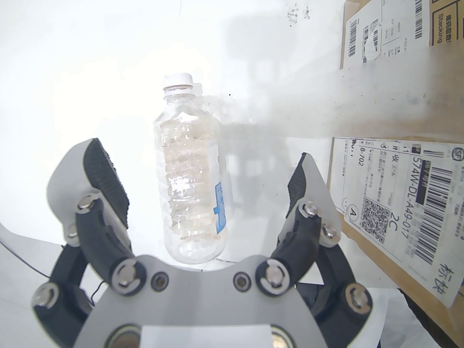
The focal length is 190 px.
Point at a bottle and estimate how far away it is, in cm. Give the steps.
Pixel: (186, 133)
Opposite edges: (182, 73), (197, 263)
Apparent size = sqrt((197 - 182)^2 + (263 - 73)^2) = 191 px
True size: about 17.7 cm
Depth = focal length * true size / apparent size = 190 * 17.7 / 191 = 17.6 cm
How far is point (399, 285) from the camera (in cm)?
11.2
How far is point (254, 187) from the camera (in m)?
0.230
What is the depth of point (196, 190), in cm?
17.6
